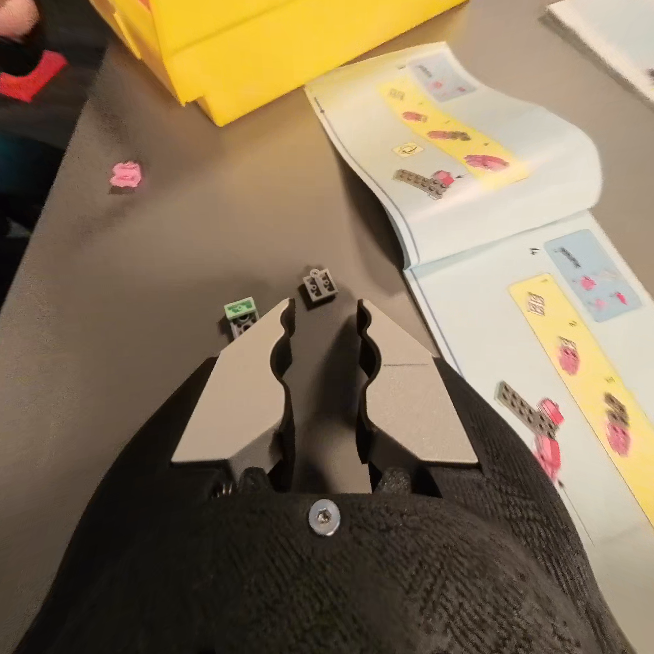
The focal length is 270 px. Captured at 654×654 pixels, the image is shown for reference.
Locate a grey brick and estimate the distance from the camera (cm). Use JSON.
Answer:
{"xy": [319, 285], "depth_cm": 15.9}

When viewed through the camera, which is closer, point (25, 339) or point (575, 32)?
point (25, 339)

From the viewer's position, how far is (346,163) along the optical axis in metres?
0.192

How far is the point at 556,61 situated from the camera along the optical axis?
0.221 metres

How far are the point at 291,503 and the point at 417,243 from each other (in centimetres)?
13.6

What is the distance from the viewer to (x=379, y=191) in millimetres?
161

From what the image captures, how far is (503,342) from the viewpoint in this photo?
0.151 meters

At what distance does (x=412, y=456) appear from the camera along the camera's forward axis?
0.210 ft

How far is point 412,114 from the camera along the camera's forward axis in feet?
0.661

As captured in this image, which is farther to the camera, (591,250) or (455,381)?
(591,250)

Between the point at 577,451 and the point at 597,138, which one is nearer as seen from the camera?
the point at 577,451

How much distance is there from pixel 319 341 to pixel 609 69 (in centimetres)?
31.6

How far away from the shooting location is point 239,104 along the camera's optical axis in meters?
0.195

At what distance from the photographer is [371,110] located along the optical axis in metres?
0.206

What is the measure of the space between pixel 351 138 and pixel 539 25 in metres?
0.210

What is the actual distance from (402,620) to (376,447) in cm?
3.4

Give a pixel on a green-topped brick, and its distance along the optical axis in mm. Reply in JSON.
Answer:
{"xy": [240, 313], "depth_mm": 150}

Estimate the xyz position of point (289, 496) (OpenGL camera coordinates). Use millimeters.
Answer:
(-7, -33, -53)

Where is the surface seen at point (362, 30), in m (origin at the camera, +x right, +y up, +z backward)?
(0.027, 0.224, -0.207)
